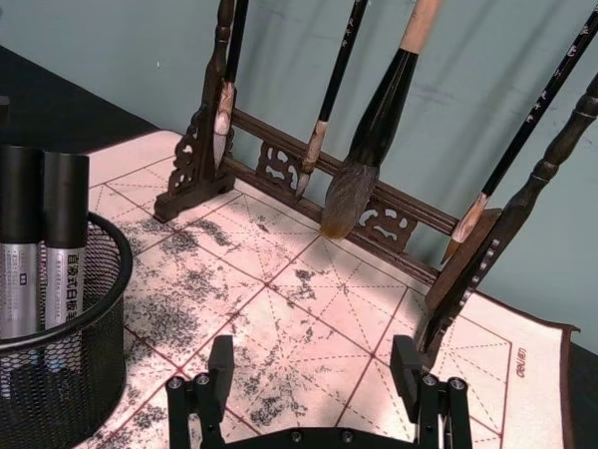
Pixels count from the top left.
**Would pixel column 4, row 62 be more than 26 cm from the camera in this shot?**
yes

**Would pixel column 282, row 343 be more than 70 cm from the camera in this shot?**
no

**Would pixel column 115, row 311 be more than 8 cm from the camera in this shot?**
yes

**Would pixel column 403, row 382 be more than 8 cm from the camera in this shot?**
yes

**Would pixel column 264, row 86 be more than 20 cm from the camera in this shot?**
yes

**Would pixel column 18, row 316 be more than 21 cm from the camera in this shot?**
no

